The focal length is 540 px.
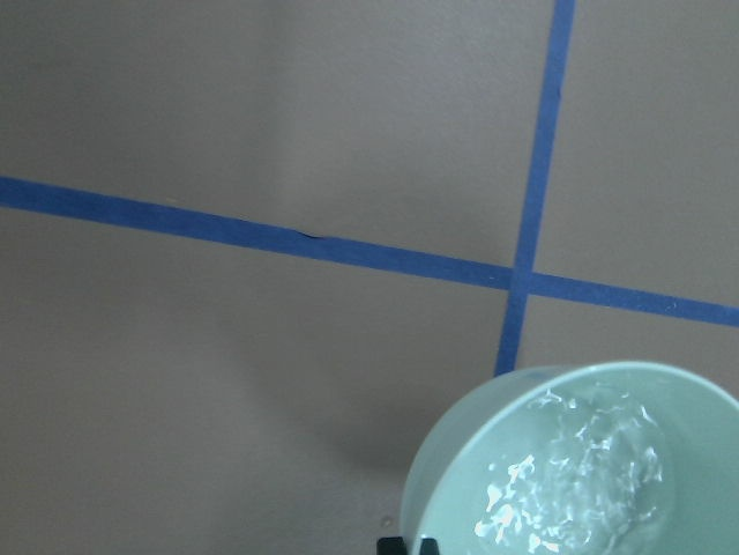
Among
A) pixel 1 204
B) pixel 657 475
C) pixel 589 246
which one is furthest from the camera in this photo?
pixel 589 246

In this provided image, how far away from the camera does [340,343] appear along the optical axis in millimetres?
216

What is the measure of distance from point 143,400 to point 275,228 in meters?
0.080

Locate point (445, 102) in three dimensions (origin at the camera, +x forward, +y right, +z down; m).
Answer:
(0.216, 0.030, -0.072)

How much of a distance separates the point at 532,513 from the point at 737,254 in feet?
0.555

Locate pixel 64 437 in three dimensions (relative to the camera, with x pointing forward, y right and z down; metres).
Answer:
(0.193, -0.110, 0.057)

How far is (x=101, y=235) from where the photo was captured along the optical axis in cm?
18.8

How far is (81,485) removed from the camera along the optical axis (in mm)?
196

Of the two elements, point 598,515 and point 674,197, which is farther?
point 674,197

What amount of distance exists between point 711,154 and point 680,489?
155 millimetres

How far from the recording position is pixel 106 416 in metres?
0.196

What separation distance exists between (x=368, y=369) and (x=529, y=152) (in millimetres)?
114

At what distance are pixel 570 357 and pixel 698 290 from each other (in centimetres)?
7.6

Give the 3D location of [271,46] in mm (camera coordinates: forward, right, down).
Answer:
(196, -36, -85)

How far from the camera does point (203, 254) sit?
19.8 cm

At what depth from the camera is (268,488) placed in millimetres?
215

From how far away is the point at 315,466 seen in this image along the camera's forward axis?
8.65 inches

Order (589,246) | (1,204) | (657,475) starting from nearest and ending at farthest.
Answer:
(1,204) < (657,475) < (589,246)

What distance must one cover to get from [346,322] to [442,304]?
4.2cm

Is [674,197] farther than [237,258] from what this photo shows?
Yes

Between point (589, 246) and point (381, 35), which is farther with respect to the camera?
point (589, 246)

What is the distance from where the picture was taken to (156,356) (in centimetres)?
19.8

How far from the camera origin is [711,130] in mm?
252
